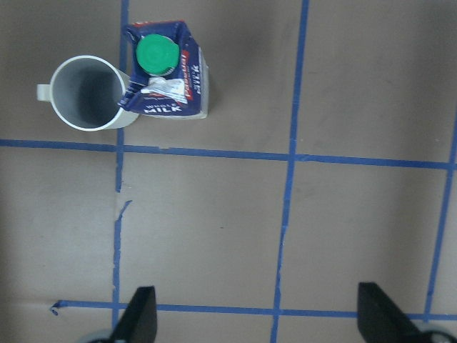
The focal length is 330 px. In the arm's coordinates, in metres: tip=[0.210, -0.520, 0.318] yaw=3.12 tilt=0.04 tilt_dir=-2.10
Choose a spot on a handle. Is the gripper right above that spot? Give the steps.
Handle: pixel (43, 89)
Spot straight below the gripper: (234, 195)
Gap right in the image: about -0.217 m
Gap up in the image: about 0.139 m
Image right, in the arm's axes = (cos(yaw), sin(yaw)) = (cos(3.12), sin(3.12)) = (-1.000, 0.022)
Image up, in the arm's axes = (-sin(yaw), cos(yaw)) = (-0.022, -1.000)
Move = gap right * image right + gap up * image up = -0.217 * (-1.000, 0.022) + 0.139 * (-0.022, -1.000) = (0.214, -0.144) m
New position = tip + move = (0.210, -0.520) + (0.214, -0.144) = (0.424, -0.664) m
Length of the move = sqrt(0.214^2 + (-0.144)^2) = 0.258 m
Lined up (within 0.02 m)? 0.258 >= 0.02, so no
